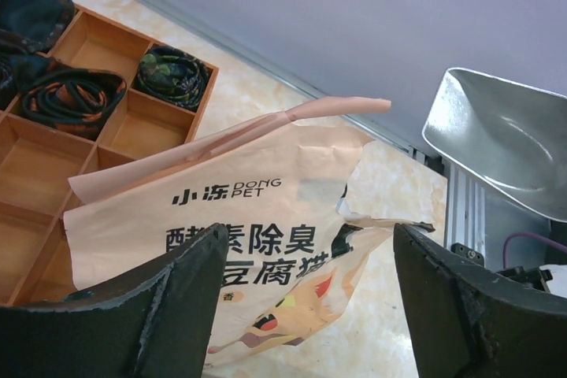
Is the straight-line separation between the printed peach bag near (x=253, y=179) and the gripper's fingertips at most 1.4 in?
No.
In terms of the image's left and right, which way does the orange compartmented organiser near (x=27, y=155) go to reach the printed peach bag near (x=253, y=179)?
Right.
The orange compartmented organiser near (x=27, y=155) stays put; to reach it, must the printed peach bag near (x=253, y=179) move farther from the camera or closer to it?
Farther.
